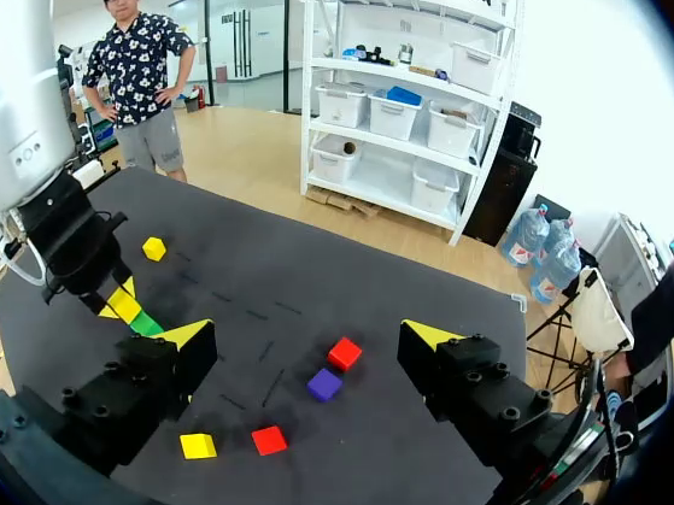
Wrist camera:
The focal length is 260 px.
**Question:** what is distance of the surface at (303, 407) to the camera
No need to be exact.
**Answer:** 27 centimeters

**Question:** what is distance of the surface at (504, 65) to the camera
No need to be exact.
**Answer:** 84 centimeters

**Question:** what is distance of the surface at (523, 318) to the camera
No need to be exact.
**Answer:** 38 centimeters

